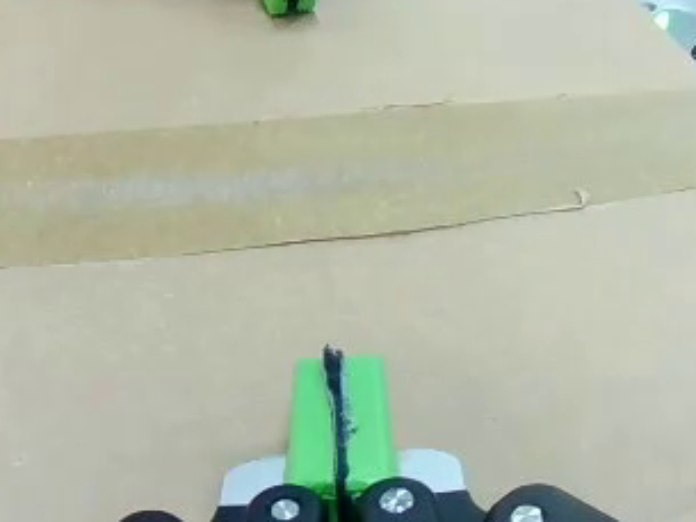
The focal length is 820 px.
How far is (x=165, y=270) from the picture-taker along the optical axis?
19.2 cm

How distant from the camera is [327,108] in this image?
0.24m

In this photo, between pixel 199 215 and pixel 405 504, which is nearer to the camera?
pixel 405 504

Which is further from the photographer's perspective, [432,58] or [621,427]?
[432,58]

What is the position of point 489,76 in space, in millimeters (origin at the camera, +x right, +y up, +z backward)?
(47, 60, -265)

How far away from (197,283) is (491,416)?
7.4 centimetres

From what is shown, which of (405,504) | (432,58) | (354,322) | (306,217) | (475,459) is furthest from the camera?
(432,58)

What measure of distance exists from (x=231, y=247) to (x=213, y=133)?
0.04 metres

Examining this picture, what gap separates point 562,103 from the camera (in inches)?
10.18

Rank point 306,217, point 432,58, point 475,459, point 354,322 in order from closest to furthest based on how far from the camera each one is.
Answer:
point 475,459
point 354,322
point 306,217
point 432,58

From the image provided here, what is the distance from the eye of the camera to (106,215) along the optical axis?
20.2 centimetres

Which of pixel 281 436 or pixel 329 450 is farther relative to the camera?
pixel 281 436

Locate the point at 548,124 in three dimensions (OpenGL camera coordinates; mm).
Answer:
(63, 42, -250)

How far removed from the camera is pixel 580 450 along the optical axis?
168 millimetres

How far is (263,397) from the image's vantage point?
0.560 feet

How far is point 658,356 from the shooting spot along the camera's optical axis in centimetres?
19.0

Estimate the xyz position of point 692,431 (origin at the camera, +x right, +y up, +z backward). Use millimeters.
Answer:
(79, -40, -176)

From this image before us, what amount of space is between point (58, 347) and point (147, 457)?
34mm

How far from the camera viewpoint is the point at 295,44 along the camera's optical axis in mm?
263

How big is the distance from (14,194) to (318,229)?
8.0cm

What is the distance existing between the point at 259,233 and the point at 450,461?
96 mm

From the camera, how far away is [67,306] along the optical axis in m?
0.18

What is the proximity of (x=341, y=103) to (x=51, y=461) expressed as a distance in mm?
138
